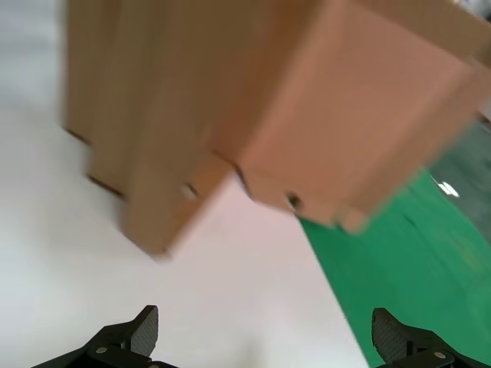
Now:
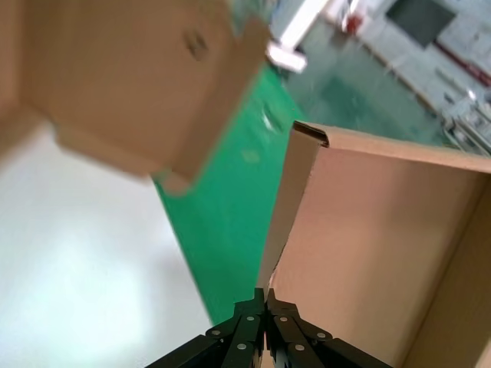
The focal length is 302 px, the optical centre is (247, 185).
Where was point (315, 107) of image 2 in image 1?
hidden
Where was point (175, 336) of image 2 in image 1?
out of view
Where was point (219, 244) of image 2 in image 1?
[357, 273]
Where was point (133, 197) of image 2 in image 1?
[272, 213]
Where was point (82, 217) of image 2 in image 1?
[233, 230]
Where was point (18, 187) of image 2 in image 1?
hidden
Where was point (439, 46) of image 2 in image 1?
out of view
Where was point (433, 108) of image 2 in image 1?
out of view
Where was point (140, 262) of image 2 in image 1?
[291, 286]
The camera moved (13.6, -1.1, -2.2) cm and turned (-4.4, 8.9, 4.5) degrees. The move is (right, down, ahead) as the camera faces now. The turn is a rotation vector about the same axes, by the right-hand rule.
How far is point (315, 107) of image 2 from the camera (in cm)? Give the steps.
Match in image 1: hidden, so can't triangulate
Depth by eye ≈ 294.6 cm
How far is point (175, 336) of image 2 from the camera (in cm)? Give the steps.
Match in image 1: out of view, so can't triangulate
Depth by eye ≈ 33.9 cm
